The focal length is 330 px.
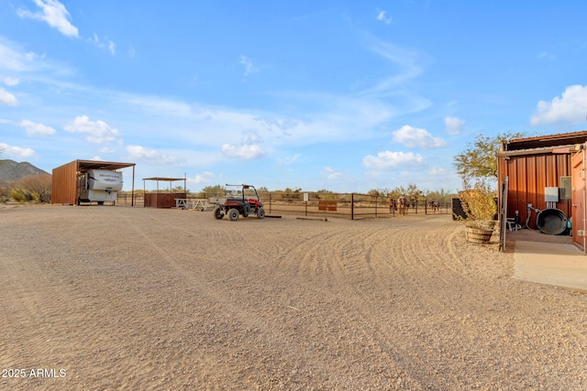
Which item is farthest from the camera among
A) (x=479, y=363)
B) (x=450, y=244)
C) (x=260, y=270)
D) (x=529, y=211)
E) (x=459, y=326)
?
(x=529, y=211)

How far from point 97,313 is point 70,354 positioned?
0.90 m

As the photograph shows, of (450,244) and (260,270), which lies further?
(450,244)

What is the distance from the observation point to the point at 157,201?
79.3 feet

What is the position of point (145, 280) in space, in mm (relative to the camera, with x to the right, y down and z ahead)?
(-2120, 1221, 4680)

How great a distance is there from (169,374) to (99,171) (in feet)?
74.8

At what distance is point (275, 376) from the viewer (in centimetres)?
230

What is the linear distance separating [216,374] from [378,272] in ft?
12.1

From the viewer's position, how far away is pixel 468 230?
8.12 m

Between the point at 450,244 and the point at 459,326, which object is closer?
the point at 459,326

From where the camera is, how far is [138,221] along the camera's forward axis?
41.0 ft

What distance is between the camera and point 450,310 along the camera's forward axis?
11.9 ft

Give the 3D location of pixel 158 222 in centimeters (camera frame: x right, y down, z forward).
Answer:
(-517, 102, 1249)

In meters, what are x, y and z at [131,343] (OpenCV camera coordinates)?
(-1.36, 1.24, 2.74)

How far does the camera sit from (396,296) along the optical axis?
417 cm

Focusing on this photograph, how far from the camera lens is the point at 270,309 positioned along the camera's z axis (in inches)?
142

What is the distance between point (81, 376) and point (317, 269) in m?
3.82

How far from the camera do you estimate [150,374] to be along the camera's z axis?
229 cm

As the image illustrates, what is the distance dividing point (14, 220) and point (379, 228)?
13.2 m

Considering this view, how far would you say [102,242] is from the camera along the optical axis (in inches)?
304

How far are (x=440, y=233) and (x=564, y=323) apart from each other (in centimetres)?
693

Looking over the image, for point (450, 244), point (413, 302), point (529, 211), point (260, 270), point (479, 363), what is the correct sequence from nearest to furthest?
point (479, 363)
point (413, 302)
point (260, 270)
point (450, 244)
point (529, 211)

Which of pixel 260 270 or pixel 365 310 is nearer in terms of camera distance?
pixel 365 310
